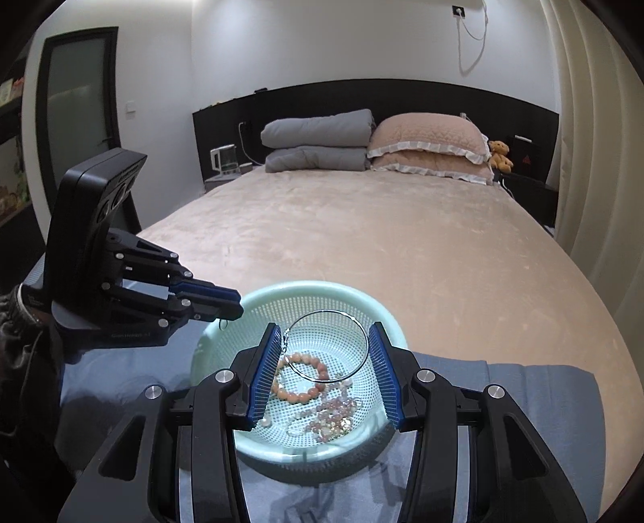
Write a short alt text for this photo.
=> A gripper holds a silver-coloured hoop above a basket of beaded jewellery on a neatly made bed.
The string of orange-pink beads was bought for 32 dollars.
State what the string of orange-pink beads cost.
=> 32 dollars
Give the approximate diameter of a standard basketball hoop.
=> A standard basketball hoop is about 46 centimetres (18 inches) across.
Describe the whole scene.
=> A bedroom is seen from behind a black gripper with blue pads, with a bed covered in a beige spread and a grey-blue cloth at the near end. A pale green basket with beaded jewellery sits on the cloth, and a shiny metal hoop is held above it. Pillows and folded grey bedding lie by a dark headboard, with a small teddy bear to the right and a pale curtain along the side.
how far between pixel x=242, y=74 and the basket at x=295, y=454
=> The distance is about 225.5 centimetres.
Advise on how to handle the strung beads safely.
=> Lift them gently with a light grip and avoid tugging, so the string doesn't snap or tangle.
